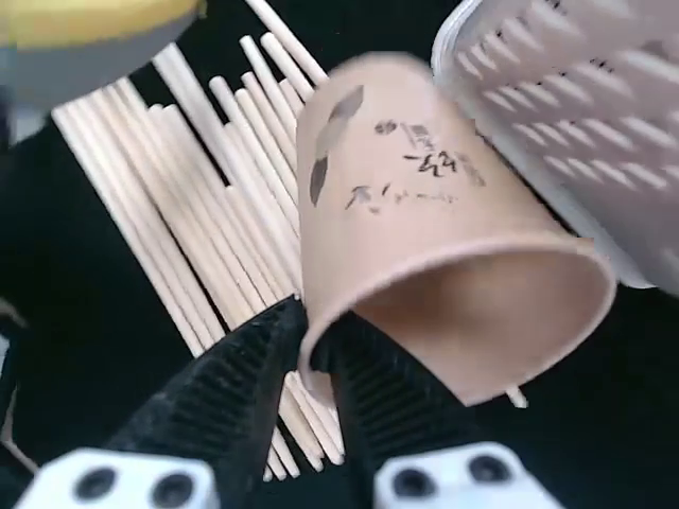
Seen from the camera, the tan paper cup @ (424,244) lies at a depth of 10.6cm.
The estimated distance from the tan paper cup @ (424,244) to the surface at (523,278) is 6.8cm.
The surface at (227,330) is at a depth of 20.9cm.
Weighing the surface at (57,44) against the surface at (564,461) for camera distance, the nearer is the surface at (57,44).
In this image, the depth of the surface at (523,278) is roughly 15.8cm.
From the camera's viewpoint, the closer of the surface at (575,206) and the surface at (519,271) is the surface at (519,271).
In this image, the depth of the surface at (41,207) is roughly 19.8cm.
